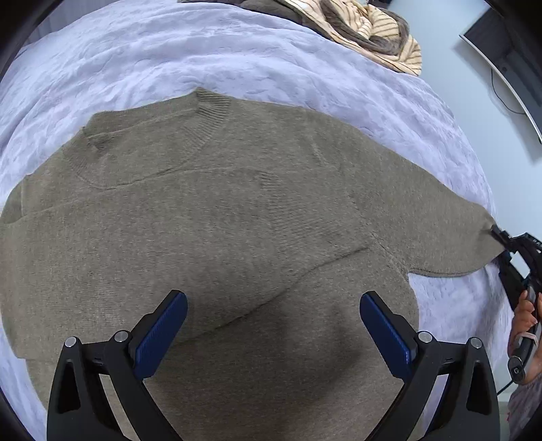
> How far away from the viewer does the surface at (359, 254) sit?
Roughly 173 millimetres from the viewpoint.
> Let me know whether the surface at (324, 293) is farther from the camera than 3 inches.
yes
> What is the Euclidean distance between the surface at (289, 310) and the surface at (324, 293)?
Somewhere around 31 millimetres.
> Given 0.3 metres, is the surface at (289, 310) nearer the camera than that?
yes
